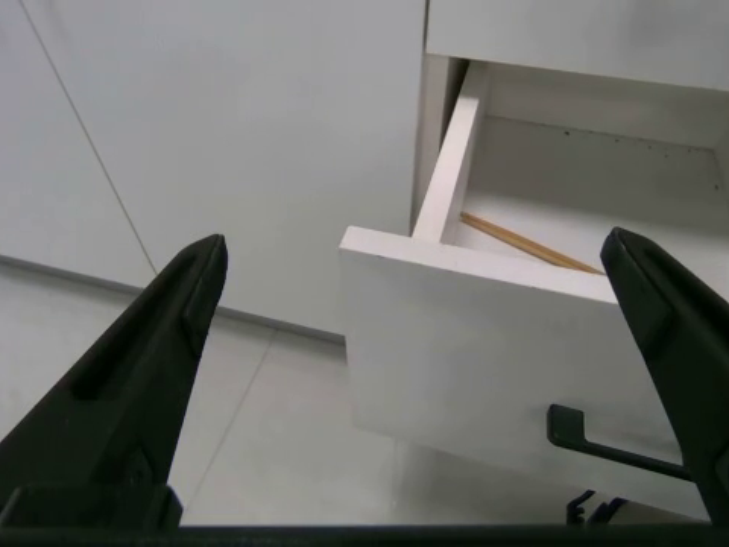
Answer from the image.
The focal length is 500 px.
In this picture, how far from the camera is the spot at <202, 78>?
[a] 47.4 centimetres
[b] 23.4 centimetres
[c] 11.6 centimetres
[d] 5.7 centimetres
[a]
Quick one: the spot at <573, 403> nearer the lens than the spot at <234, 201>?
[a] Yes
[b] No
[a]
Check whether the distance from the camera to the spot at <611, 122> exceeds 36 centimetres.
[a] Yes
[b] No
[a]
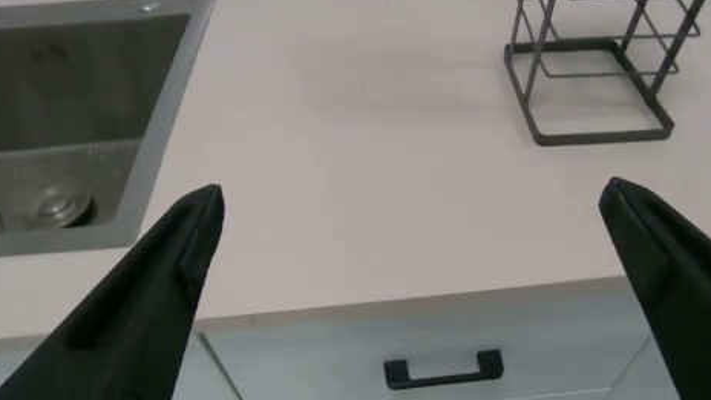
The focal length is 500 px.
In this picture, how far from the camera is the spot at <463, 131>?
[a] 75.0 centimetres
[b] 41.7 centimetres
[b]
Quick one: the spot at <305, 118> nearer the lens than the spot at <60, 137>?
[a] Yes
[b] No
[a]
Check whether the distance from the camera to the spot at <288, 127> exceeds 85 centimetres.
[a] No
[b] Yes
[a]
